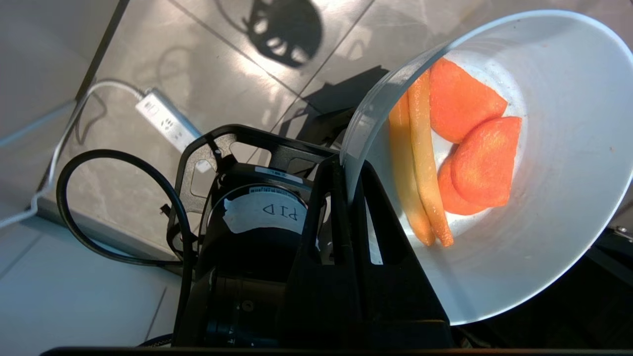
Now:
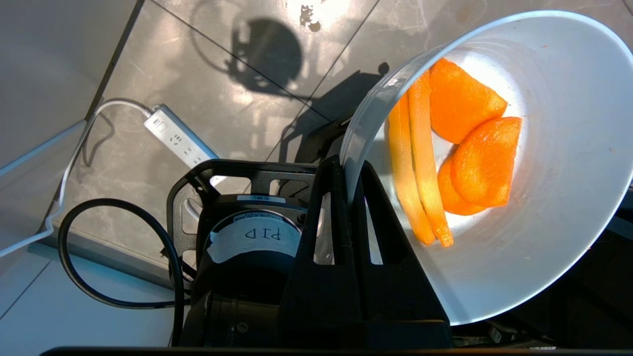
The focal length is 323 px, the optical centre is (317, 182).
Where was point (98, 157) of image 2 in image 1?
[90, 136]
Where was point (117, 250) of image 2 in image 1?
[109, 227]
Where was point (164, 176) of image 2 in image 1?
[156, 158]
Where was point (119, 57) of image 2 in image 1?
[113, 37]
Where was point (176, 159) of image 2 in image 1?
[168, 143]
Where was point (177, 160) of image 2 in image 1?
[169, 144]
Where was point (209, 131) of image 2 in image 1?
[201, 117]
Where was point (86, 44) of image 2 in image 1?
[71, 27]
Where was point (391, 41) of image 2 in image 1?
[389, 37]
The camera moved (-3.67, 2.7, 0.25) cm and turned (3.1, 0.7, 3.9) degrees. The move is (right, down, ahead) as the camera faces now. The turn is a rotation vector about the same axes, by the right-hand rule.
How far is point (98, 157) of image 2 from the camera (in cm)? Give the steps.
Match in image 1: (90, 136)
Lens distortion: small
Without the rotation = (90, 136) rotated by (-3.1, -0.7, -3.9) degrees = (83, 169)
Shift in x = 83 − 98 = -15 px
Pixels from centre = 83 − 317 = -234 px
Depth = (focal length × move right − pixels from centre × move ahead) / shift = (323 × (-3.67) − (-234) × 0.25) / (-15) = (-1185.41 − (-58.5)) / (-15) = -1126.91 / (-15) = 75.1 cm
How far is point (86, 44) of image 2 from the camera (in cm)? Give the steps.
Match in image 1: (71, 27)
Lens distortion: small
Without the rotation = (71, 27) rotated by (-3.1, -0.7, -3.9) degrees = (61, 63)
Shift in x = 61 − 86 = -25 px
Pixels from centre = 61 − 317 = -256 px
Depth = (focal length × move right − pixels from centre × move ahead) / shift = (323 × (-3.67) − (-256) × 0.25) / (-25) = (-1185.41 − (-64)) / (-25) = -1121.41 / (-25) = 44.9 cm
